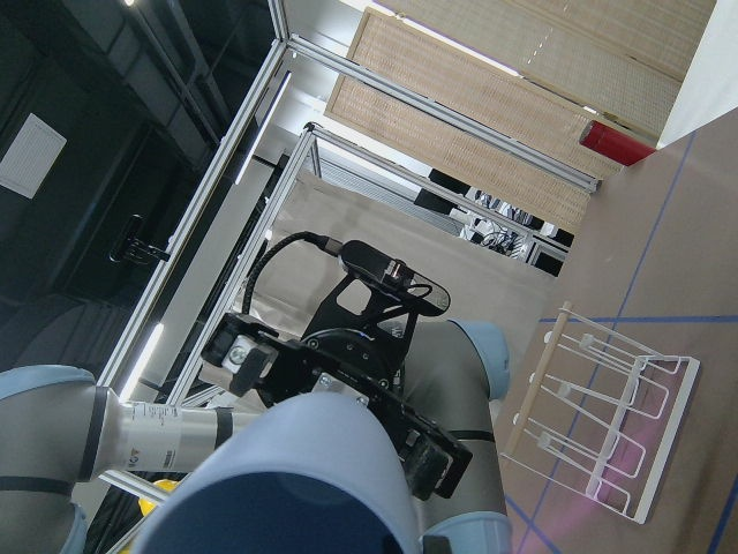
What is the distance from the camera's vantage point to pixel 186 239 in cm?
131.5

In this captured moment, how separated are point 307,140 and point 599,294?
1.26 m

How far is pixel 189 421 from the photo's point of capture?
73.9 cm

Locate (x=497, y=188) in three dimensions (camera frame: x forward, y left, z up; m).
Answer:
(1.906, -0.459, 0.309)

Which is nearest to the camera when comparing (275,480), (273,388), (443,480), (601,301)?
(275,480)

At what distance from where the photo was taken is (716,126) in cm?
95.1

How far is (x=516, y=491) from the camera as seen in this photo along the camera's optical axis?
106.7 cm

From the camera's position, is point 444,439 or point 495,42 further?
point 495,42

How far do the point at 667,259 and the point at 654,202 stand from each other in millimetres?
191

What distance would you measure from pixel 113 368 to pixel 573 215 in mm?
1536

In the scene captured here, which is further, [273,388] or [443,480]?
[273,388]

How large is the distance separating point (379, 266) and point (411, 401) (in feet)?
0.52

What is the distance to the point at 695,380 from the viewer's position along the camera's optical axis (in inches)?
27.74

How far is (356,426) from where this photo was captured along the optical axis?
0.17 metres

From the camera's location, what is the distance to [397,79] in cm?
183.3

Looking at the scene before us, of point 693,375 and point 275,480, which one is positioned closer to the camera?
point 275,480

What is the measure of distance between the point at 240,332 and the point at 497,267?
5.775ft

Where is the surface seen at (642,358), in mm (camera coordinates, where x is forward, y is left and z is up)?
(826, -425, -130)

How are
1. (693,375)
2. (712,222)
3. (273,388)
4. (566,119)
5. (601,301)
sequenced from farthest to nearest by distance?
1. (566,119)
2. (601,301)
3. (712,222)
4. (693,375)
5. (273,388)

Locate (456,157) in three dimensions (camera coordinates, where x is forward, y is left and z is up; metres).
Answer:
(1.898, -0.309, 0.419)

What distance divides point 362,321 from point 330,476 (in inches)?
10.26

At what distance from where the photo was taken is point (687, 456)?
65.6 cm

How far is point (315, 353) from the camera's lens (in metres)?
0.31
